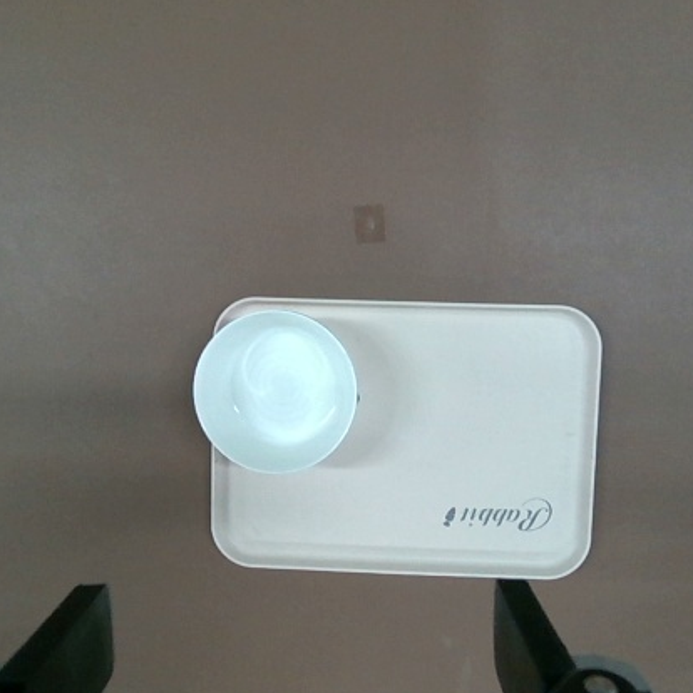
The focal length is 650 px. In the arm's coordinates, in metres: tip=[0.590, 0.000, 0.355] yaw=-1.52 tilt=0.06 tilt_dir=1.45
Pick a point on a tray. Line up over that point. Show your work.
Tray: pixel (477, 441)
Where the gripper would land: (358, 397)
Offset right in the picture ≈ 0.094 m
Offset up in the picture ≈ -0.041 m
Picture right, in the arm's axes = (cos(yaw), sin(yaw)) = (cos(-1.52), sin(-1.52)) = (0.051, -0.999)
Picture up, in the arm's axes = (-sin(yaw), cos(yaw)) = (0.999, 0.051)
Move = offset right * picture right + offset up * picture up = 0.094 * (0.051, -0.999) + (-0.041) * (0.999, 0.051) = (-0.036, -0.096) m
New position = tip + move = (0.590, 0.000) + (-0.036, -0.096) = (0.554, -0.096) m
Distance to move = sqrt((-0.036)^2 + (-0.096)^2) = 0.103 m
Lined up before moving (within 0.02 m)? 0.103 >= 0.02, so no
